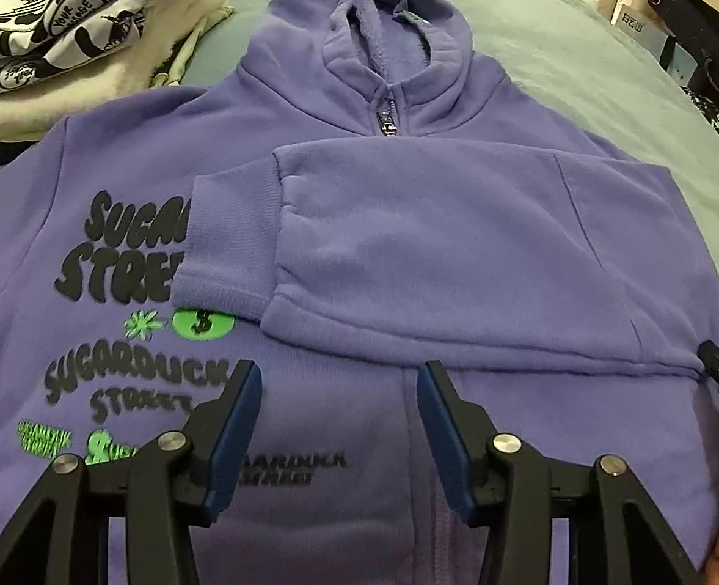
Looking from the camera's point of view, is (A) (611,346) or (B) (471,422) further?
(A) (611,346)

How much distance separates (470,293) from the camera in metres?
0.156

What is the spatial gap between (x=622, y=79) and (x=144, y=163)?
58.7cm

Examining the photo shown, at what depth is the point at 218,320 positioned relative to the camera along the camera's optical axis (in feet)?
0.496

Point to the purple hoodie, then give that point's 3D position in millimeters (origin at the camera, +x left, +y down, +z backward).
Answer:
(459,253), at (-45, -17, -164)

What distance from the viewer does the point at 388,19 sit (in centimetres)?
31.9

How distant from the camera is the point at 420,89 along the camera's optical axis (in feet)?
0.788

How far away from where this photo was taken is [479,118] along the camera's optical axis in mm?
242

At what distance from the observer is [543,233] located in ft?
0.584

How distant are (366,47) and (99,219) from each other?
242 mm

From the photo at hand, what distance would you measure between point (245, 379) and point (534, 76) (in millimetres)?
393

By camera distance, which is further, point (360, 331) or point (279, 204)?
point (279, 204)

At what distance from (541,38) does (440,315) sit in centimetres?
47.1

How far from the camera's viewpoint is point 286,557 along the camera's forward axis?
105mm

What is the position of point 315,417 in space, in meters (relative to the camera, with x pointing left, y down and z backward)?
(0.016, 0.047, -0.134)

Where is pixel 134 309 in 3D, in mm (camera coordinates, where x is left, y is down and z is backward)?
(101, 9, -147)

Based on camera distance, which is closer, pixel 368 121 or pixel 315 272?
pixel 315 272

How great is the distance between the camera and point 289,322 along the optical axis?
0.144 m
